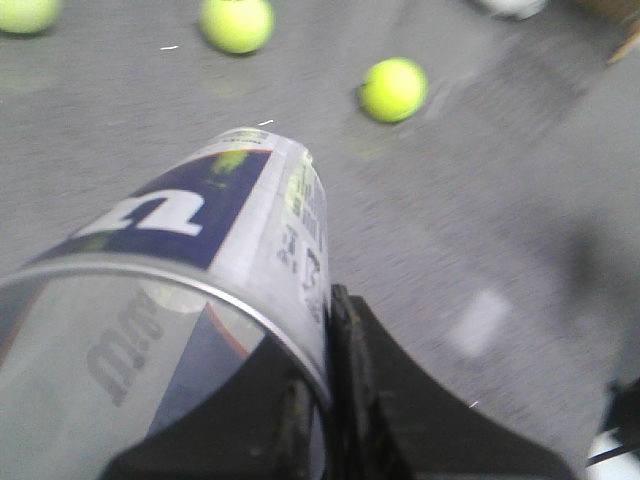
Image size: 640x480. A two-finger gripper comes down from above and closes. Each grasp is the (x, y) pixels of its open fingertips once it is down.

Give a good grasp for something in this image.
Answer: [[359, 70], [426, 109]]

